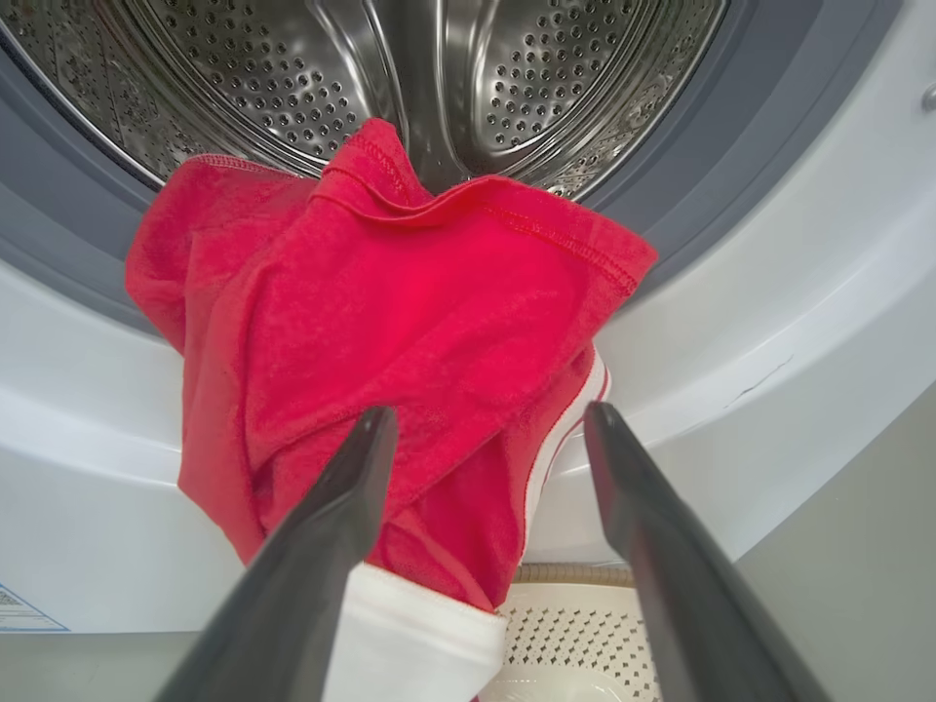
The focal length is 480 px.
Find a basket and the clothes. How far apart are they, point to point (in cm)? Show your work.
Basket: at (586, 635), depth: about 37.4 cm
Clothes: at (410, 322), depth: about 18.0 cm
Offset across the image: about 26.7 cm
Depth offset = 37.4 - 18.0 = 19.4 cm
Straight-line distance = sqrt(offset across the image^2 + depth offset^2) = sqrt(26.7^2 + 19.4^2) = 33.0 cm
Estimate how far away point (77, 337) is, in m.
0.201
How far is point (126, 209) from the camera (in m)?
0.205
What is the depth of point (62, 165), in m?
0.186
